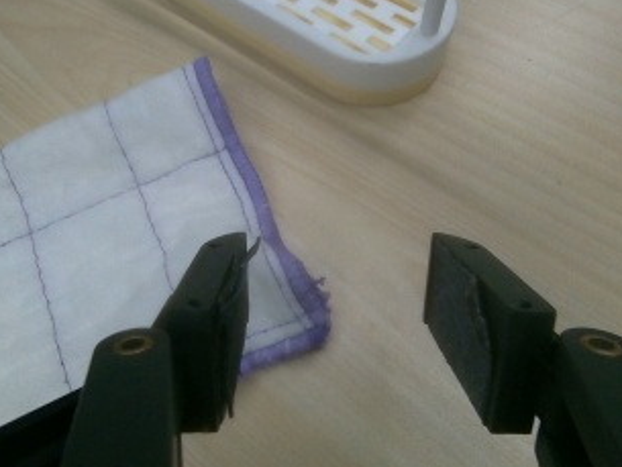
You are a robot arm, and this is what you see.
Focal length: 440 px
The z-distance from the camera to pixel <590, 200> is 17.1 cm.
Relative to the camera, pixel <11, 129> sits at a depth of 19.6 cm.
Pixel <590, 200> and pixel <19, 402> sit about 21.8 cm from each other.
